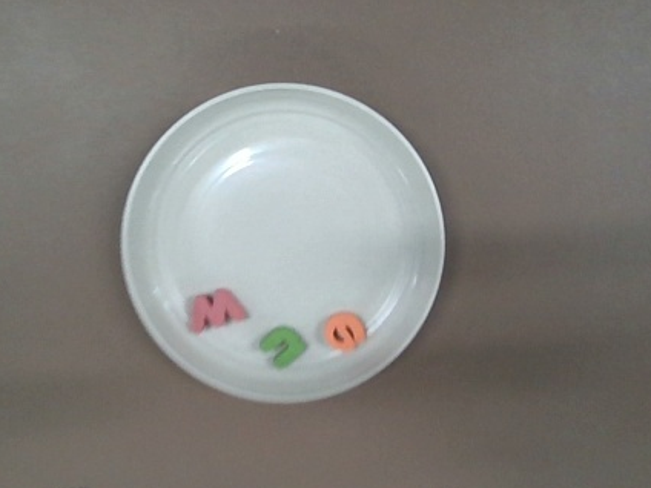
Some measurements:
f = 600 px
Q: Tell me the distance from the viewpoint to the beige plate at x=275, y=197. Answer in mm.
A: 381
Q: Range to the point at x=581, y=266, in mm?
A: 403
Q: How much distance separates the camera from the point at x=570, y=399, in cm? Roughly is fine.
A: 42
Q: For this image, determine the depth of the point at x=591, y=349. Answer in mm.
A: 413
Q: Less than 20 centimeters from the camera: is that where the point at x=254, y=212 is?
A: no
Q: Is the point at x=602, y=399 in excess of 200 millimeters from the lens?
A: yes
